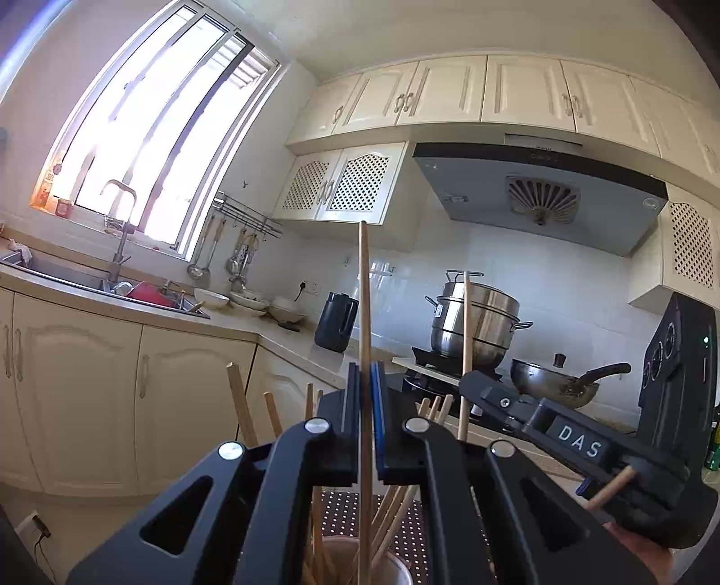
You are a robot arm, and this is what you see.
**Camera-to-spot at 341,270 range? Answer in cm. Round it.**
154 centimetres.

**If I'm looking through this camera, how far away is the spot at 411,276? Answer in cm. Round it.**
132 centimetres.

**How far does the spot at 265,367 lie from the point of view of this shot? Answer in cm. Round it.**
89 centimetres.

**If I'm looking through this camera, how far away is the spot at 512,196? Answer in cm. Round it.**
88 centimetres.

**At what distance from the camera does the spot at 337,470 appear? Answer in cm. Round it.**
6 centimetres.

